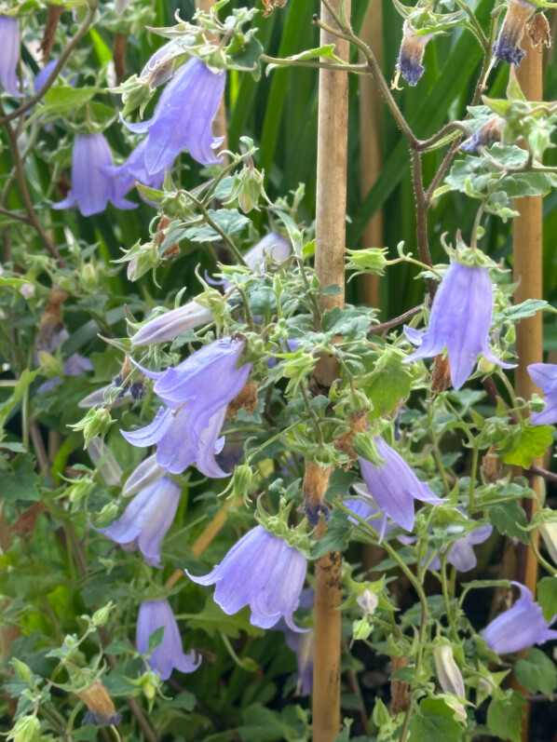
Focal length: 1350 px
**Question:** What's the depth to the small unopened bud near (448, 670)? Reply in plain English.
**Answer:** I'd estimate 0.446 meters.

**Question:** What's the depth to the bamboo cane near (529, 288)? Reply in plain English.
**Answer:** I'd estimate 0.512 meters.

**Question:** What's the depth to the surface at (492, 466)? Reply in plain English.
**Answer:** I'd estimate 0.466 meters.

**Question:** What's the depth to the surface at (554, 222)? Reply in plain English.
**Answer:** I'd estimate 0.631 meters.

